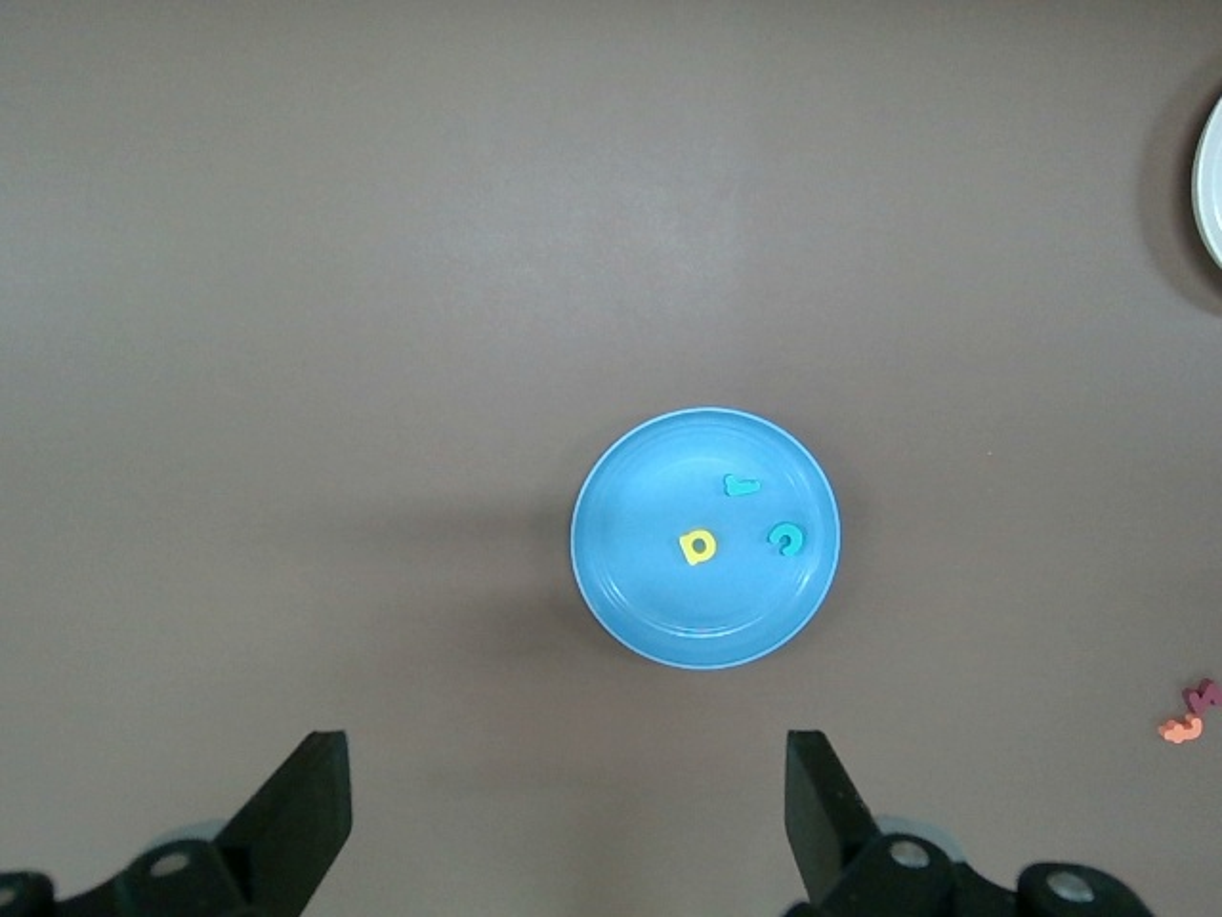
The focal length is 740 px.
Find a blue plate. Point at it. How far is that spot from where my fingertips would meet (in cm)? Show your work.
Where the fingertips would meet: pixel (570, 747), depth ≈ 16.4 cm
Blue plate: pixel (707, 520), depth ≈ 56.2 cm
Ahead = object depth − fingertip depth = 56.2 − 16.4 = 39.8 cm
Right of the fingertips ≈ 7.9 cm
Down from the fingertips ≈ -2.2 cm
Total distance = √(ahead² + right² + down²) = √(39.8² + 7.9² + (-2.2)²) = 40.6 cm
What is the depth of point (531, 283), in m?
0.539
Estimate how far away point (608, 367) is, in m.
0.549
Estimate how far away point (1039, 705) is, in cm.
59.1
